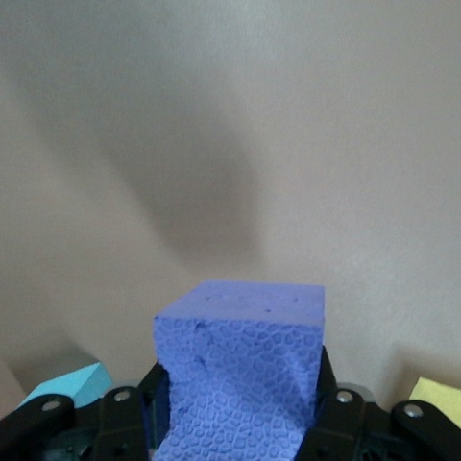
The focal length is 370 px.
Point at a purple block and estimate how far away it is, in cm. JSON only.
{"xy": [238, 343], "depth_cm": 12.4}
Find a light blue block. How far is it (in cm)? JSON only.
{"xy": [84, 384], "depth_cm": 27.8}
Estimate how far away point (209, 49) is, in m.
0.25
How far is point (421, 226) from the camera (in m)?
0.28
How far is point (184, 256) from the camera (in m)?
0.29
